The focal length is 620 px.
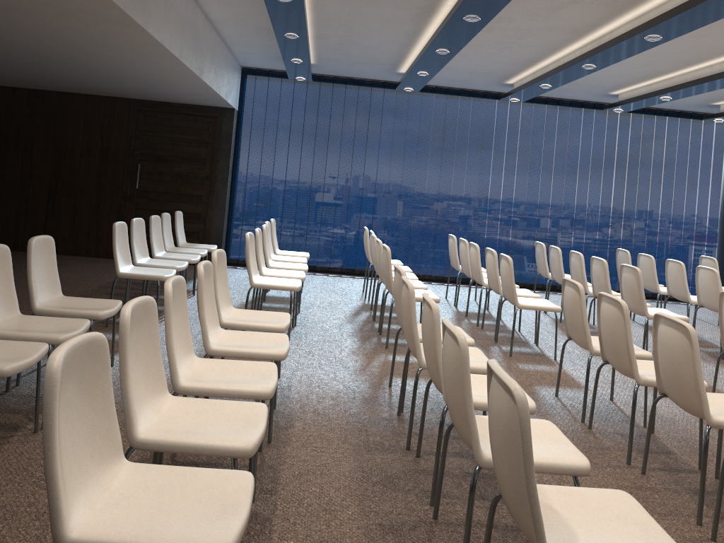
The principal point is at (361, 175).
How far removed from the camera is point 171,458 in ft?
9.92

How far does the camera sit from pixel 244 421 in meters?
2.40

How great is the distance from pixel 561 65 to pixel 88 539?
6.56 meters

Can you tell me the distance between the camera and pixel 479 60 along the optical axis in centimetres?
788

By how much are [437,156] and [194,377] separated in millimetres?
7490

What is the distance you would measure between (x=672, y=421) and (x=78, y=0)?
489 centimetres

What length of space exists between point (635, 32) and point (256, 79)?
601cm

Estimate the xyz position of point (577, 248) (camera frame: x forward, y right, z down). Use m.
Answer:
(10.10, 3.51, 1.19)

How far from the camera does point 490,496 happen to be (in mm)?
2924

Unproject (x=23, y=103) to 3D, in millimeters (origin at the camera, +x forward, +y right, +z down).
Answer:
(9352, -5106, -1090)

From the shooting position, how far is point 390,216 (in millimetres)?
9906

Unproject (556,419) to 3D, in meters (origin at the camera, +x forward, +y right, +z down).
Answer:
(4.06, 1.28, 1.60)

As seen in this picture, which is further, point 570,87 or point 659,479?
point 570,87

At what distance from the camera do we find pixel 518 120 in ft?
33.1

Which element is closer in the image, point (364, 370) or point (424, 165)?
point (364, 370)

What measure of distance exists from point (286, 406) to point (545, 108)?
24.9ft

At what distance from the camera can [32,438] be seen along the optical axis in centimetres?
311

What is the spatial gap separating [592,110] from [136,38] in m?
7.60

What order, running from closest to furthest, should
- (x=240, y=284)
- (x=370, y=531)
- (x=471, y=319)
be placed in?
1. (x=370, y=531)
2. (x=471, y=319)
3. (x=240, y=284)

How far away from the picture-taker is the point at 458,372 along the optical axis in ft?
7.57

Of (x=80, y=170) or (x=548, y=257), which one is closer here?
(x=80, y=170)

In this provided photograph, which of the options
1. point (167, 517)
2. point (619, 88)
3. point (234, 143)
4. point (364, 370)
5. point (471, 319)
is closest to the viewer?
point (167, 517)

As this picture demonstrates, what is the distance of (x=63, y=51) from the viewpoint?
6.01 metres
